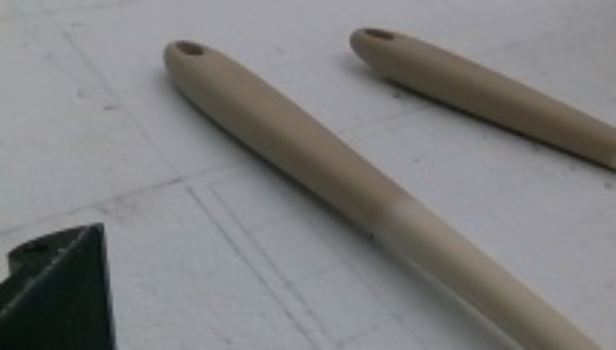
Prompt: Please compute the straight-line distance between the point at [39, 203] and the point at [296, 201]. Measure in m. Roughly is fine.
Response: Estimated: 0.08 m.

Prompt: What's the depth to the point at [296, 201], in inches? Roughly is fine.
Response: Its depth is about 8 in.

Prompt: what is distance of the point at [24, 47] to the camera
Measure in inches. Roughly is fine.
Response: Close to 10 in.

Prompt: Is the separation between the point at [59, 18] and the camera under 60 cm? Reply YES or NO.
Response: YES

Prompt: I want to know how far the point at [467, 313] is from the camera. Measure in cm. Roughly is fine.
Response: 17 cm from the camera.

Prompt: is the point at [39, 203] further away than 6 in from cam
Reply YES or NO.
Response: YES

